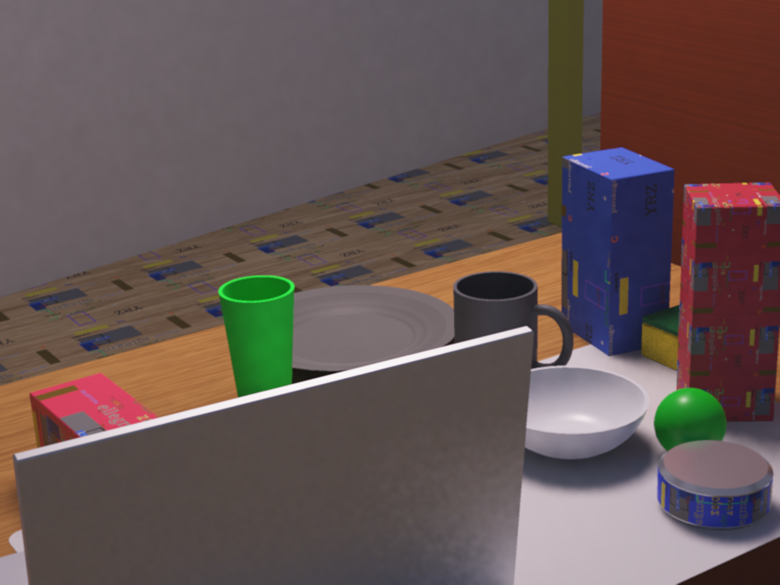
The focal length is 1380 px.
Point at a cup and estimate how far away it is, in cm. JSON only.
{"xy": [259, 331], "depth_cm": 119.0}
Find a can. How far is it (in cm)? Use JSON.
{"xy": [714, 484], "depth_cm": 101.3}
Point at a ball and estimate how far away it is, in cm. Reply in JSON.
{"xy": [688, 418], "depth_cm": 109.2}
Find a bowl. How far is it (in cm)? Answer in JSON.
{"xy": [581, 411], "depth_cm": 119.2}
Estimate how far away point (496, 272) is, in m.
1.273
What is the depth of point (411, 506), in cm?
87.0
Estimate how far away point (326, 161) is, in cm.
473.8
